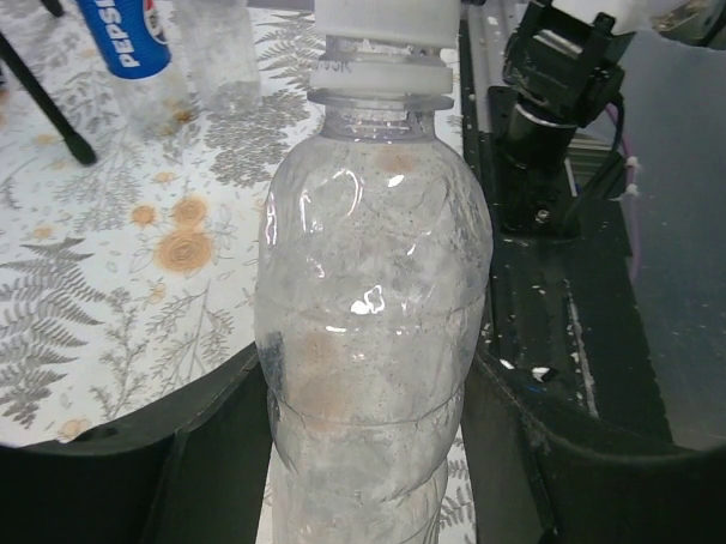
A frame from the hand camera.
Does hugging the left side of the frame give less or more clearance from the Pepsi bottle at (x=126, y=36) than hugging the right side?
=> less
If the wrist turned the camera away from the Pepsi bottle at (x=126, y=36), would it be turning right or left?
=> right
